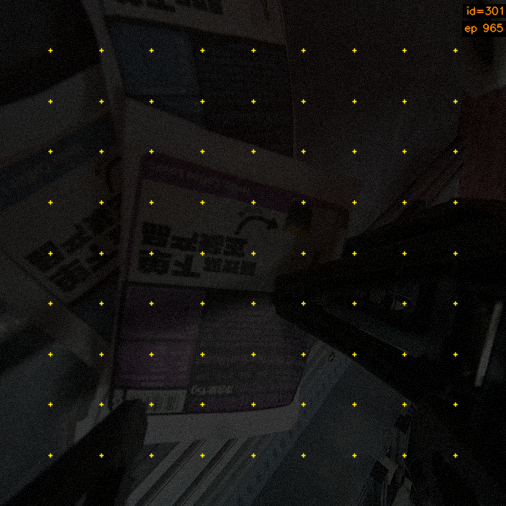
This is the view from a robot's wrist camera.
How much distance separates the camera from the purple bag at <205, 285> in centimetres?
10.7

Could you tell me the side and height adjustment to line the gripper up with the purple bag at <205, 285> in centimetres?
2.8 to the left / 2.9 up

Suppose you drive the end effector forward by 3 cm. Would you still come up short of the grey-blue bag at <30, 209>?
No

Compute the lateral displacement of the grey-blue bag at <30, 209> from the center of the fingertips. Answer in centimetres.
7.5 to the left

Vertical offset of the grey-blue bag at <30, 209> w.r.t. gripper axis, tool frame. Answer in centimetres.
6.0 up

